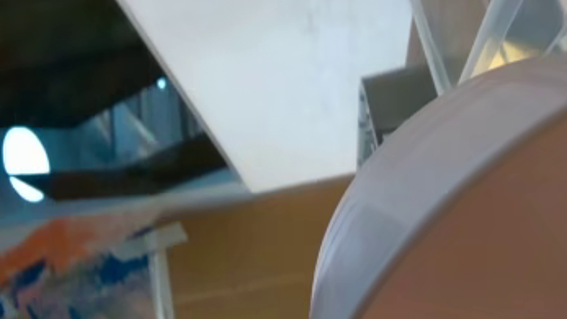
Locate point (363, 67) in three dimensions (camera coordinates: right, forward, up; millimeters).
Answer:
(127, 841, 145)

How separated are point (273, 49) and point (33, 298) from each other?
86.0 cm

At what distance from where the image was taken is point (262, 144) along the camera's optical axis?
1.046 meters

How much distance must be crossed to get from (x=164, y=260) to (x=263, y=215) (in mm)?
243

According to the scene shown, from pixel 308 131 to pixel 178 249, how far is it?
0.400 m

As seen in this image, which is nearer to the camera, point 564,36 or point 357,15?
point 564,36

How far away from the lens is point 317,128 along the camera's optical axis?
101.7 cm

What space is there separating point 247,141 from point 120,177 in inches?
14.15

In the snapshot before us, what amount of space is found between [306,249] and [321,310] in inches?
42.02

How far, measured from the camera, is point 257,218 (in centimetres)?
118.5

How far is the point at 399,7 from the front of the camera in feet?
2.338

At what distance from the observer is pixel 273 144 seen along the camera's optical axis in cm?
105.4

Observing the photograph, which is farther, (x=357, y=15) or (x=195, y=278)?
(x=195, y=278)

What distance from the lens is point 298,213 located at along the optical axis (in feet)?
3.876

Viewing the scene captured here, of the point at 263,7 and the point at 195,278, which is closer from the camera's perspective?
the point at 263,7

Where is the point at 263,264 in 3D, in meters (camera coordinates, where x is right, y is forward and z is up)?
(-0.041, 1.138, -0.225)

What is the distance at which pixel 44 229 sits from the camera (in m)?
1.261

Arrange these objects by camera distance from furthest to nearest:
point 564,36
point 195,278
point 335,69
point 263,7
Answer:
point 195,278 → point 335,69 → point 263,7 → point 564,36

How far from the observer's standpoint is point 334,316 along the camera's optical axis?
3.07 inches

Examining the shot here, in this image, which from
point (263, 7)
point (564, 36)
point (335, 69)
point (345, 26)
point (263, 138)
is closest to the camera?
point (564, 36)

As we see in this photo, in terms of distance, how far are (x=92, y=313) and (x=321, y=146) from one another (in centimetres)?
63.4

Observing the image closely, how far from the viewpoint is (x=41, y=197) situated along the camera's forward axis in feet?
4.058

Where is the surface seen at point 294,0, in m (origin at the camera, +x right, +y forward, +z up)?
(0.015, 0.666, 0.197)
